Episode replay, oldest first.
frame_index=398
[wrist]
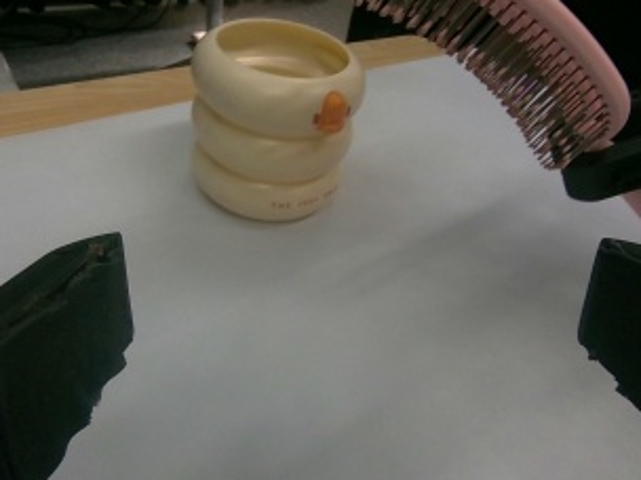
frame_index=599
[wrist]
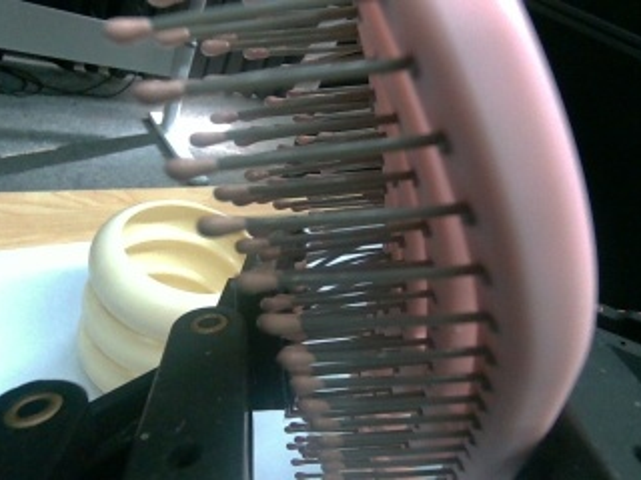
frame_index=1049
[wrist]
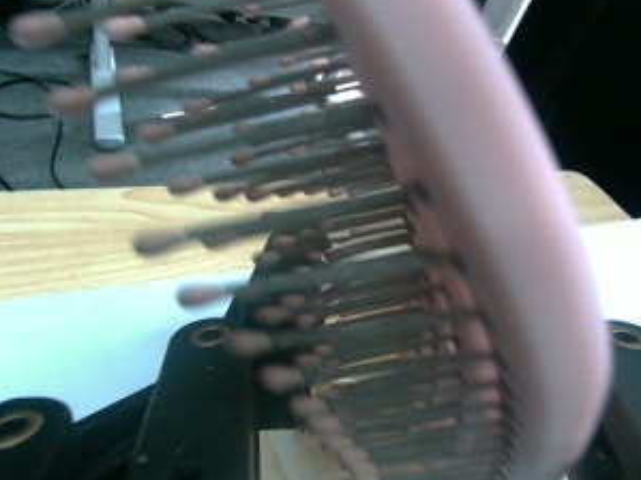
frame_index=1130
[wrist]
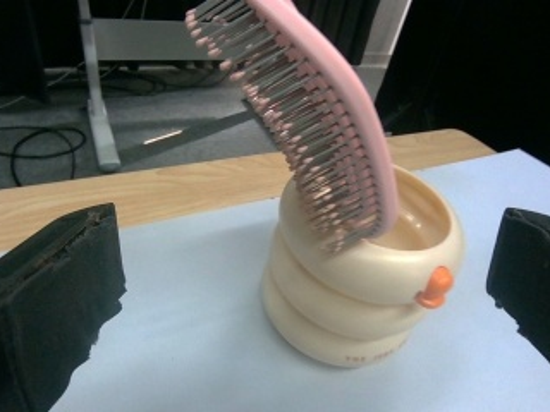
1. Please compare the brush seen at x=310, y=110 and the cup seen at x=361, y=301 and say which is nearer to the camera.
The brush.
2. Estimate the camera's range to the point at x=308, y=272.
196 millimetres.
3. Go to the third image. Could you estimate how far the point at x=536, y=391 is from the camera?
56 millimetres.
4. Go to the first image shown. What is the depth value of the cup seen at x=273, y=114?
240 millimetres.
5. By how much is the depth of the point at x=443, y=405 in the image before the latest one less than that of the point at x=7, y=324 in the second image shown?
201 millimetres.
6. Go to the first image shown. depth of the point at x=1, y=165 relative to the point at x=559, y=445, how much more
63 millimetres.
